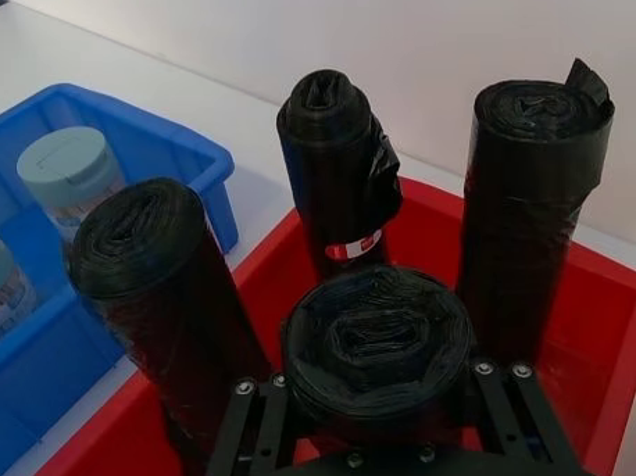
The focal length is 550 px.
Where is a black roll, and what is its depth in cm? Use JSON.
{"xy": [540, 133], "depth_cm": 18.1}
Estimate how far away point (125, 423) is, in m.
0.217
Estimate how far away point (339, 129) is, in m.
0.203
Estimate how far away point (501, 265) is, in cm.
22.2
